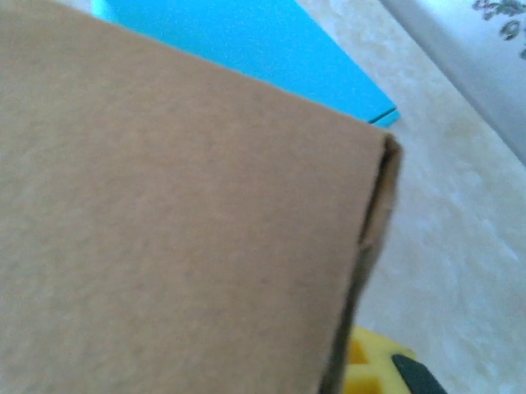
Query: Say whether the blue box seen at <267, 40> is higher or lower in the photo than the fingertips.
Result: higher
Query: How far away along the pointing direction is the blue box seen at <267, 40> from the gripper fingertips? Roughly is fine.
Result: roughly 0.19 metres
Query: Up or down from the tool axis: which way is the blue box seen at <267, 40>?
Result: up
